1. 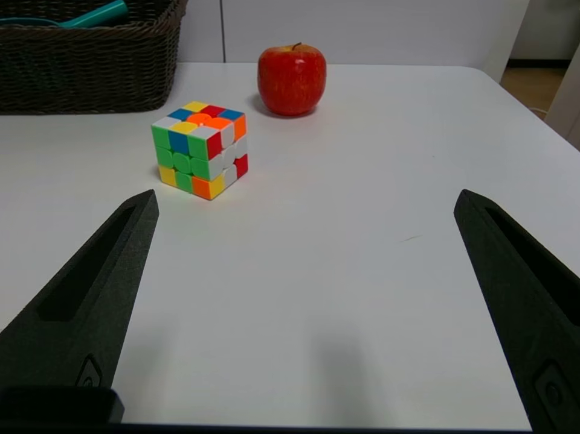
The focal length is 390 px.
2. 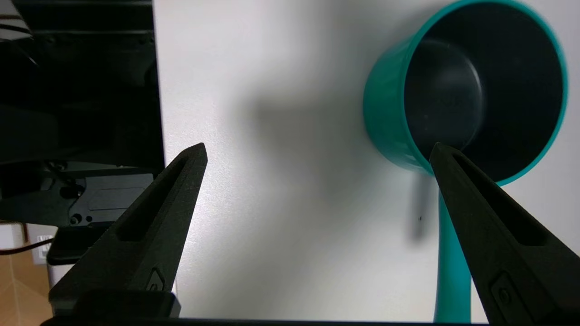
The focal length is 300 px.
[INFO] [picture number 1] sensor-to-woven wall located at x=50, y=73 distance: 41.6 centimeters
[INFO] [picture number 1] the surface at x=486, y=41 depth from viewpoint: 63.4 centimeters
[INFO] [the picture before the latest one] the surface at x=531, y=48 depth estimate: 364.1 centimeters
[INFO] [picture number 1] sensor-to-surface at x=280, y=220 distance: 31.2 centimeters
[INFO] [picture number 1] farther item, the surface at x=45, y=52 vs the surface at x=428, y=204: The surface at x=45, y=52
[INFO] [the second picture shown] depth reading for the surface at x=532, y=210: 28.8 centimeters
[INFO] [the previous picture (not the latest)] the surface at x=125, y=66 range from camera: 42.0 centimeters
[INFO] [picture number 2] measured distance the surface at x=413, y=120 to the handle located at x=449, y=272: 12.6 centimeters
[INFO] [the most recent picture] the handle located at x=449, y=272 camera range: 18.4 centimeters
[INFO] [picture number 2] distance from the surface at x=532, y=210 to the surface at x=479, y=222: 26.6 centimeters
